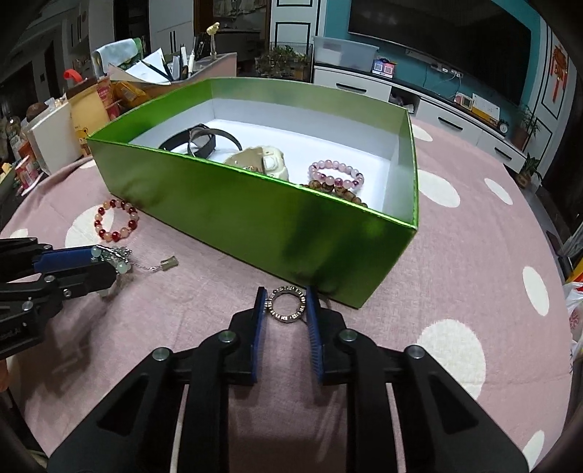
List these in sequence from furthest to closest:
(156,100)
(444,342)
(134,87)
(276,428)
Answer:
(134,87) > (156,100) > (444,342) > (276,428)

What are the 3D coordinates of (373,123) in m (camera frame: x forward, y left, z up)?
(0.224, -0.099, 0.132)

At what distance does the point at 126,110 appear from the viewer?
0.33 metres

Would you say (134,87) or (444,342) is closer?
(444,342)

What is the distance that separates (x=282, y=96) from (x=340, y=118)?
0.08 metres

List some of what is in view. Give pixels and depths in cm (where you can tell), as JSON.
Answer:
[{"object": "pale purple bead bracelet", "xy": [337, 173]}, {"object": "silver ring-shaped bracelet", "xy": [286, 304]}, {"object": "black watch", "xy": [200, 140], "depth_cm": 23.2}]

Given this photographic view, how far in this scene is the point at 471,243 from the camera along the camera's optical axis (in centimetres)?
17.1

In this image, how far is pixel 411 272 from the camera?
0.488ft

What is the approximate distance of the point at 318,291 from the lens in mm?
133

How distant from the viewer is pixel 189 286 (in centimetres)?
13.4

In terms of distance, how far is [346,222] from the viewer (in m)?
0.09

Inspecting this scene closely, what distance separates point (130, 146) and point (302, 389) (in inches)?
7.02

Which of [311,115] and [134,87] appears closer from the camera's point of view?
[311,115]

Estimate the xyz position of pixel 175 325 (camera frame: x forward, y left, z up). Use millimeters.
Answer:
(116, 69, -54)

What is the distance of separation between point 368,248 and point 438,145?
381mm

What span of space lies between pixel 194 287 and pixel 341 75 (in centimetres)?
179.1

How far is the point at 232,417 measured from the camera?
0.09 meters

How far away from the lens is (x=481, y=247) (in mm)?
169
